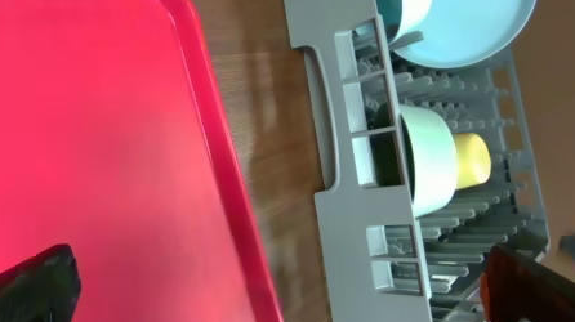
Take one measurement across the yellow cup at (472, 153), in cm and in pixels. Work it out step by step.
Real size ≈ 6.0 cm
Edges: (471, 133), (474, 186)
Size in the image = √((474 − 471)² + (186 − 133)²) = 53 px
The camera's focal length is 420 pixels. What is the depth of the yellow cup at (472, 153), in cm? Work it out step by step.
Distance = focal length × real size ÷ size in the image = 420 × 6.0 ÷ 53 = 47.5 cm
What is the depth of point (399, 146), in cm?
36.7
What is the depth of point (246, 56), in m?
0.392
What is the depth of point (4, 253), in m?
0.224
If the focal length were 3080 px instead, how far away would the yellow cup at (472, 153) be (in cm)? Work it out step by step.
Distance = focal length × real size ÷ size in the image = 3080 × 6.0 ÷ 53 = 348.7 cm
